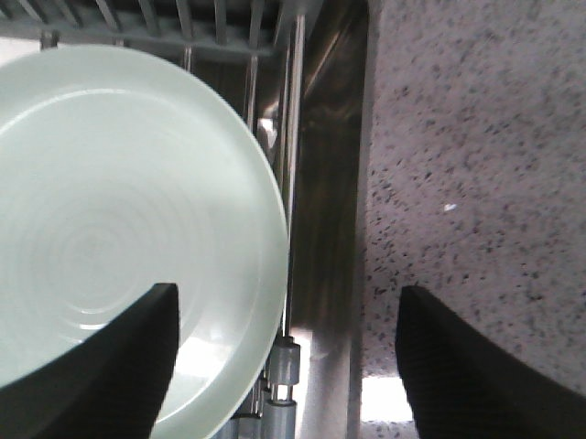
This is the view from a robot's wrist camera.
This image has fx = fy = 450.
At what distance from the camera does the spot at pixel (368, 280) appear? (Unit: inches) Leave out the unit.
7.4
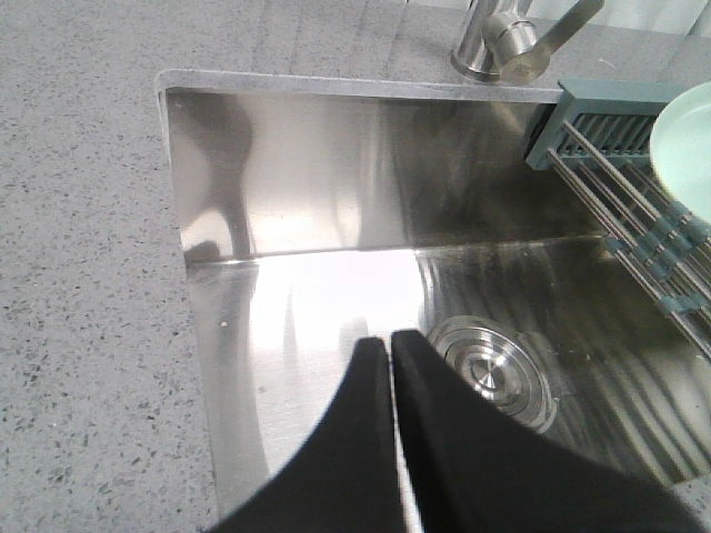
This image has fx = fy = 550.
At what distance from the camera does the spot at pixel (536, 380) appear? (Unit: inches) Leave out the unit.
21.0
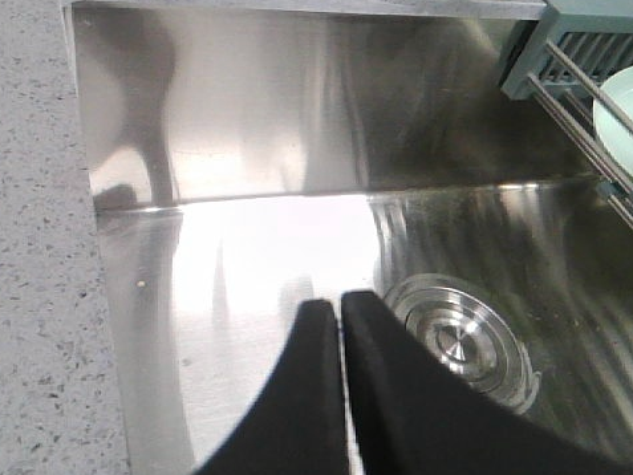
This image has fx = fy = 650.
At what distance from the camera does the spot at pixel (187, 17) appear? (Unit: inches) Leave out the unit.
16.0
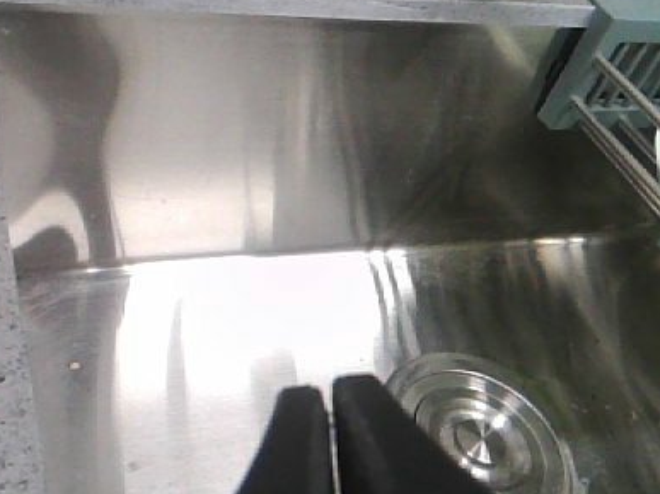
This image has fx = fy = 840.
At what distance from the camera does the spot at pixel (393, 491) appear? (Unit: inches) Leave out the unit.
3.3
